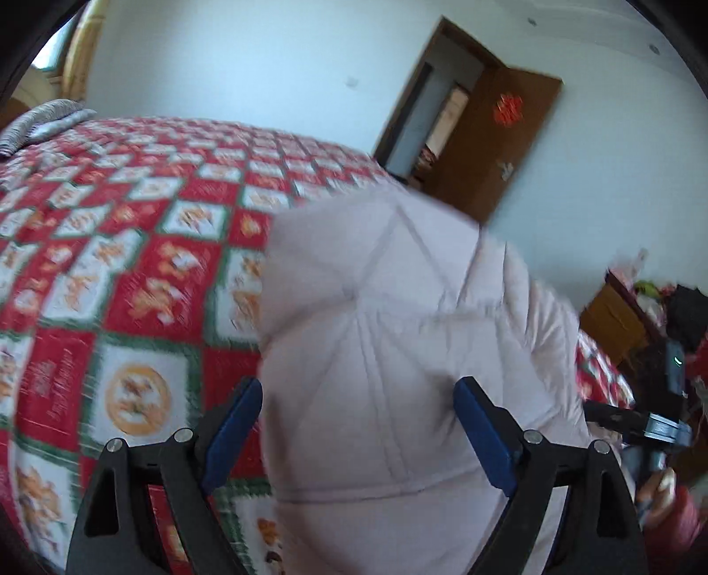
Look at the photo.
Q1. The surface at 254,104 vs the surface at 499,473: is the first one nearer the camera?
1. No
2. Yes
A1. 1. No

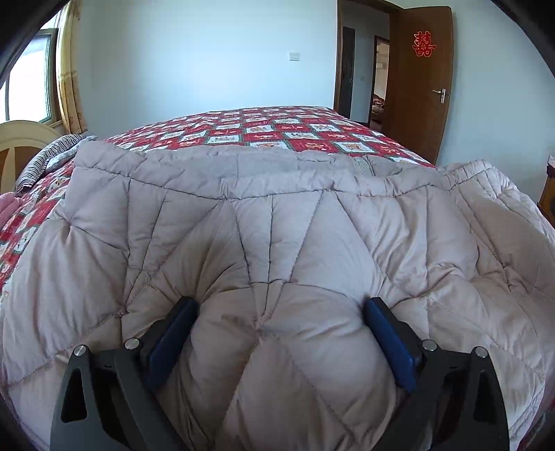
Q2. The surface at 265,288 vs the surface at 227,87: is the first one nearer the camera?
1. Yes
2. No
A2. 1. Yes

